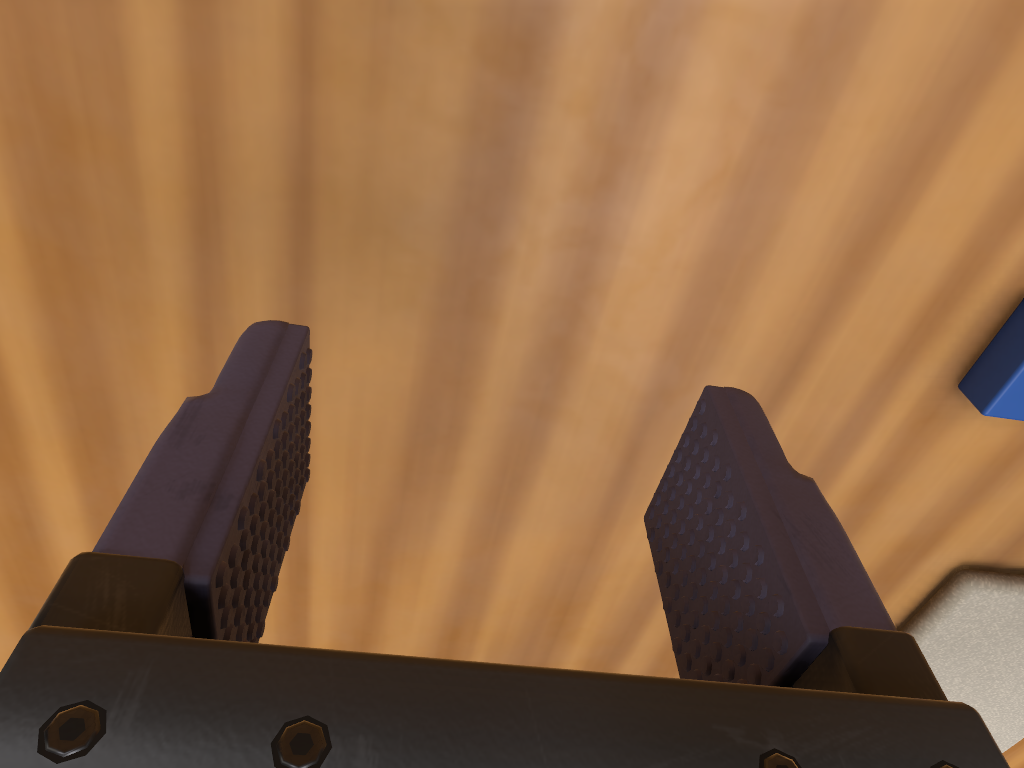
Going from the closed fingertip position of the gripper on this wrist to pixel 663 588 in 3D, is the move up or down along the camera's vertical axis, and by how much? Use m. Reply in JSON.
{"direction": "down", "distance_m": 0.030}

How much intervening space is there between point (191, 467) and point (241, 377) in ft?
0.063

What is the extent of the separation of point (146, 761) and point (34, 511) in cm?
36.7

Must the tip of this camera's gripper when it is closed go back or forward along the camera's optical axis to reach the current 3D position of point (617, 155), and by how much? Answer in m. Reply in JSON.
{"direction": "forward", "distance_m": 0.112}

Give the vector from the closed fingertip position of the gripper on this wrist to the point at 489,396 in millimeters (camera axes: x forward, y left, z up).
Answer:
(179, 7, 4)

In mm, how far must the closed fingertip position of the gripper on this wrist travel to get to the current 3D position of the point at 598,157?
149

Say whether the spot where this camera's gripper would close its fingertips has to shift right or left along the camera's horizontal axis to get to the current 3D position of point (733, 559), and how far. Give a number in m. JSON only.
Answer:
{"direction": "right", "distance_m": 0.037}

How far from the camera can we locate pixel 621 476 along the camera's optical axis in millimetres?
346

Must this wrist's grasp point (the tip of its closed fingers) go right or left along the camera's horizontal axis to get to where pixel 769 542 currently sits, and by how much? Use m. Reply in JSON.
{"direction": "right", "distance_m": 0.039}

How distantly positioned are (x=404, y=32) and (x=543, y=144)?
5.8 cm

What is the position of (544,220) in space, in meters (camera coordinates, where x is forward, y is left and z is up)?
(0.258, -0.012, 0.062)

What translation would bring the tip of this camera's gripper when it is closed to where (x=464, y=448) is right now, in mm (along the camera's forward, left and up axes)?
(199, 20, -22)

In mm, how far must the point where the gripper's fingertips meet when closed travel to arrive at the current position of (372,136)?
149

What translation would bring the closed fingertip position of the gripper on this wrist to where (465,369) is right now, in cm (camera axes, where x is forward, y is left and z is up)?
(16.9, 1.8, 1.6)

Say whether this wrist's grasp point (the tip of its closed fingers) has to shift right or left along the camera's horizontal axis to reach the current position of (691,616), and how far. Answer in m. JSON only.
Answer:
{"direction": "right", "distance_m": 0.034}

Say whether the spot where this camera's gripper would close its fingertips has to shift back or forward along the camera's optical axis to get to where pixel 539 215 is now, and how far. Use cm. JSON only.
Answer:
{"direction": "forward", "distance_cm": 12.5}

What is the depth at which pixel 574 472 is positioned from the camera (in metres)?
0.343

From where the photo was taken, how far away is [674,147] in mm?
242

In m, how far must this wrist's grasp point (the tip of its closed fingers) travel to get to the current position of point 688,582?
0.044

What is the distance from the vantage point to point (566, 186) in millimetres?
250
